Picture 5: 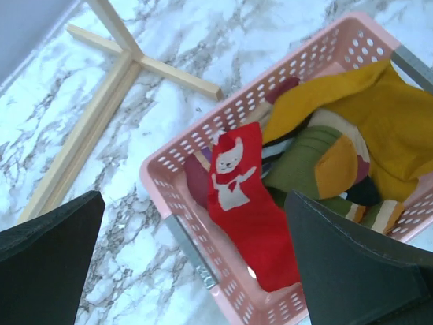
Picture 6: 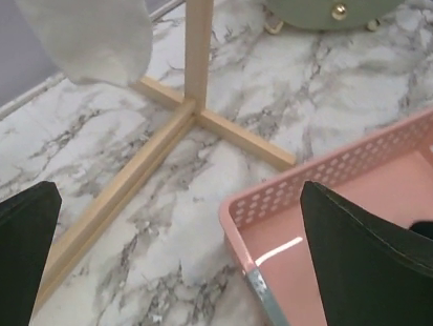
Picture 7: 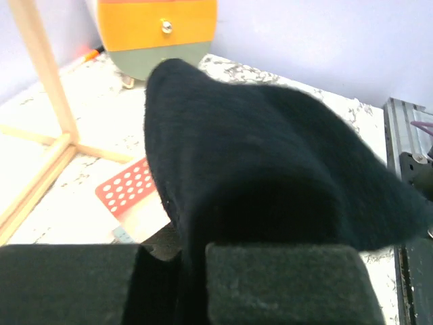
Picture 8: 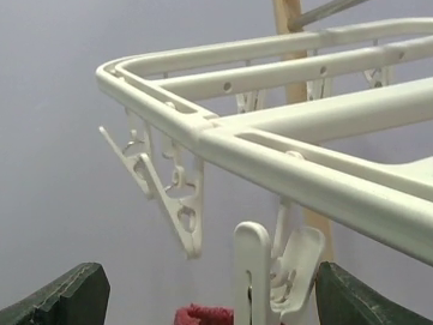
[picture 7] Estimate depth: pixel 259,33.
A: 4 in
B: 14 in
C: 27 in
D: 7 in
C
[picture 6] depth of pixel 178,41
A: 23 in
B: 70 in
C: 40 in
A
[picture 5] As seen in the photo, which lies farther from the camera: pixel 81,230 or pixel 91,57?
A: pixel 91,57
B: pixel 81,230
A
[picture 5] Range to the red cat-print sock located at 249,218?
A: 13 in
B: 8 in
A
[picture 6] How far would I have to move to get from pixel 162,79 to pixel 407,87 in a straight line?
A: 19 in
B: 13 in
B
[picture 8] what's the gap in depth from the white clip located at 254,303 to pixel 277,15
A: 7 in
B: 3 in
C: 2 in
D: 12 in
D
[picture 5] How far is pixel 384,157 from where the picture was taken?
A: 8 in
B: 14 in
B
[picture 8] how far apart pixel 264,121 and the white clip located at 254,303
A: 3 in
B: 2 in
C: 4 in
A
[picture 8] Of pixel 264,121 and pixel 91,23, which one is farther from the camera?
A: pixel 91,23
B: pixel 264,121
A
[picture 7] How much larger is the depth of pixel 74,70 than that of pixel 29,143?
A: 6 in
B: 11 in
A
